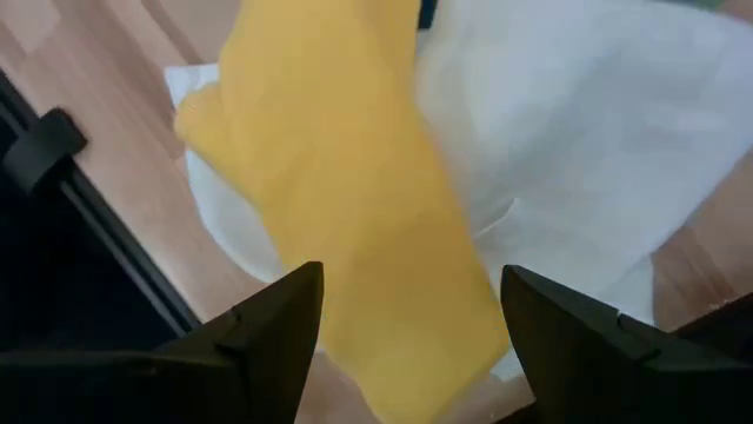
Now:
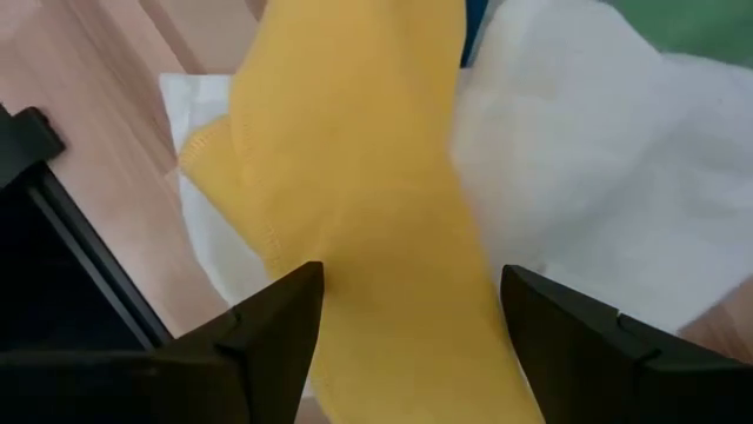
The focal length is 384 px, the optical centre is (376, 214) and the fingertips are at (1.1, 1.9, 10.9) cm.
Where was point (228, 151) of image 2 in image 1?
[219, 116]
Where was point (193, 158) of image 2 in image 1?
[188, 121]
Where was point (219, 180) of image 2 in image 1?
[214, 143]
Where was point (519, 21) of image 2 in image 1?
out of view
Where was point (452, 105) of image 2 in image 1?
[413, 61]
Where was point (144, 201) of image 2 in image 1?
[159, 187]
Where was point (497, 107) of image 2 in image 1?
[453, 59]
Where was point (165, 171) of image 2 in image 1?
[175, 157]
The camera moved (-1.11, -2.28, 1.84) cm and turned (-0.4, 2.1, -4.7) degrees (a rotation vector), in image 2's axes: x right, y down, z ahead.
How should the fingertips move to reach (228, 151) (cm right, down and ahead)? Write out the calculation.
In image 1: (219, 116)
Lens distortion: small
Corrected for the turn = (219, 116) rotated by (0.4, -2.1, 4.7) degrees = (211, 98)
Disparity in y = 98 - 151 = -53 px
Pixels from centre = 98 - 214 = -116 px
Depth = (focal length * move down - pixels from centre * move ahead) / disparity = (384 * (-2.28) - (-116) * 1.84) / (-53) = (-875.52 - (-213.44)) / (-53) = -662.08 / (-53) = 12.5 cm
Right of the camera = (x - centre x) * depth / focal length = (228 - 376) * 12.5 / 384 = -4.8 cm
Down from the camera = (y - centre y) * depth / focal length = (151 - 214) * 12.5 / 384 = -2.1 cm
Offset = (right, down, depth) - fingertips = (-4.8, -2.1, 12.5) - (1.1, 1.9, 10.9) = (-5.9, -4.0, 1.6) cm
Between the fingers? no
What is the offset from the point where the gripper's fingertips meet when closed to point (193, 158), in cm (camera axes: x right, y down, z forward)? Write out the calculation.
In image 1: (188, 121)
Lens distortion: small
Corrected for the turn = (188, 121) rotated by (0.4, -2.1, 4.7) degrees = (178, 100)
Disparity in y = 100 - 158 = -58 px
Pixels from centre = 100 - 214 = -114 px
Depth = (focal length * move down - pixels from centre * move ahead) / disparity = (384 * (-2.28) - (-114) * 1.84) / (-58) = (-875.52 - (-209.76)) / (-58) = -665.76 / (-58) = 11.5 cm
Right of the camera = (x - centre x) * depth / focal length = (193 - 376) * 11.5 / 384 = -5.5 cm
Down from the camera = (y - centre y) * depth / focal length = (158 - 214) * 11.5 / 384 = -1.7 cm
Offset = (right, down, depth) - fingertips = (-5.5, -1.7, 11.5) - (1.1, 1.9, 10.9) = (-6.6, -3.6, 0.6) cm
Between the fingers? no
